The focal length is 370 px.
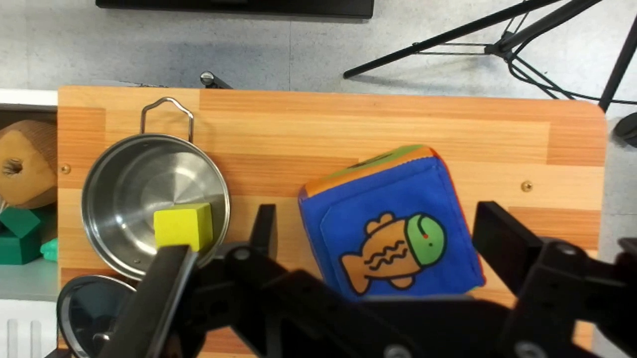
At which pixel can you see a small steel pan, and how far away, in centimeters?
(149, 164), 27.4 centimeters

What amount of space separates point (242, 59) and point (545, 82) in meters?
0.706

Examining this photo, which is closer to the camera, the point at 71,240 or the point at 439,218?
the point at 439,218

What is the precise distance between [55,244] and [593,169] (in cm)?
46.6

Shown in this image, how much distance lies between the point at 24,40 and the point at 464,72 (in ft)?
3.369

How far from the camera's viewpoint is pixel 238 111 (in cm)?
27.4

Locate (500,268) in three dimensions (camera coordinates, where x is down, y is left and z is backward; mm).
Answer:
(33, -69, -137)

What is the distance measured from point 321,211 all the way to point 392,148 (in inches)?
3.82

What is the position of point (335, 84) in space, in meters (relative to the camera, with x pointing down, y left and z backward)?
(-0.222, -0.041, -0.854)

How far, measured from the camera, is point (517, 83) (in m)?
0.853

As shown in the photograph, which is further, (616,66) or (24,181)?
(616,66)

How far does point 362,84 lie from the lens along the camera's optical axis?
85.7 centimetres

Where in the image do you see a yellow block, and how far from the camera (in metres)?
(179,225), 0.245 metres

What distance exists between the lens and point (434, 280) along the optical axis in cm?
19.5

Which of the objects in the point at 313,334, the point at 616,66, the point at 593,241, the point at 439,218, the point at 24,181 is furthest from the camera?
the point at 616,66

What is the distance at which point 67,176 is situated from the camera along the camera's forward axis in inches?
10.95

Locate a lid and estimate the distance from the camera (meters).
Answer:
(92, 308), 0.267 meters

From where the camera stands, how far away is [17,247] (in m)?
0.354

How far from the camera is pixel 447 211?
0.632 feet

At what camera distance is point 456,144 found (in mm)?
269
